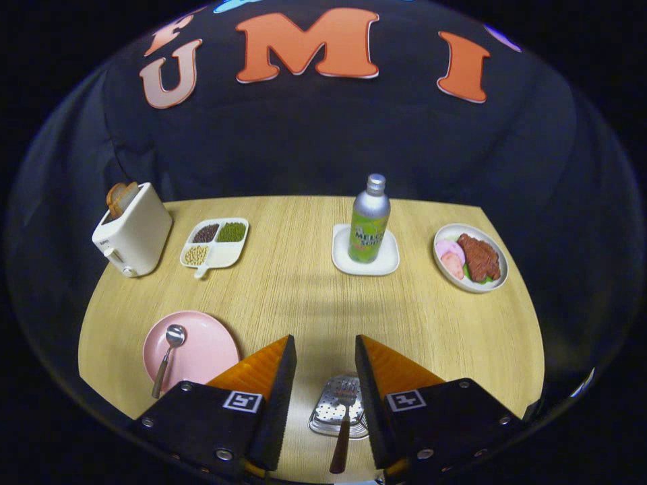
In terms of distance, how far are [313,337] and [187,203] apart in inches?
24.62

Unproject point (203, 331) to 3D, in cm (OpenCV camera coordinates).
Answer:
(-21.3, 17.7, 31.7)

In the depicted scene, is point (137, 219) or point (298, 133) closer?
point (137, 219)

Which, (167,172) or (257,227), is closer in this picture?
(257,227)

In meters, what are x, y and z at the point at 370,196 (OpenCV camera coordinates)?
(0.071, -0.081, 0.326)

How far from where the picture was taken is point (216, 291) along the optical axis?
1.285ft

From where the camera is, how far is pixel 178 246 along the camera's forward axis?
0.48m

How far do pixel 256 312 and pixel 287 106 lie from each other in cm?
56.2

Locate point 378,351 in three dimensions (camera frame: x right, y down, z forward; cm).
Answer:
(3.2, 7.2, 11.1)

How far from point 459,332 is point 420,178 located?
502mm

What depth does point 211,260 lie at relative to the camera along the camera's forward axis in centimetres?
43.7

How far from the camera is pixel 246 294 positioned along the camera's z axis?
1.271 ft

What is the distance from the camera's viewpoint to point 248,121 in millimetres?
511

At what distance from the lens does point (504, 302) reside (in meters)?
0.33

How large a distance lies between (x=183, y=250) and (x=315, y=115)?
508 mm

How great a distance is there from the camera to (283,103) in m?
0.46

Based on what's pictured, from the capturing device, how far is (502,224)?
24.79 inches

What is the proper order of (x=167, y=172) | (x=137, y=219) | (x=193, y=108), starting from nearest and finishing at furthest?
(x=137, y=219)
(x=193, y=108)
(x=167, y=172)

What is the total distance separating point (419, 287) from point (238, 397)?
15.34 inches

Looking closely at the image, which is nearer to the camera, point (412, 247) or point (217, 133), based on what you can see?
point (412, 247)

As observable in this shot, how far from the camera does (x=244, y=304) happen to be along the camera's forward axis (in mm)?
371

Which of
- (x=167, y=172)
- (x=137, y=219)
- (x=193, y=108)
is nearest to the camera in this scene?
(x=137, y=219)

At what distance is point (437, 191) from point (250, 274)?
607 mm
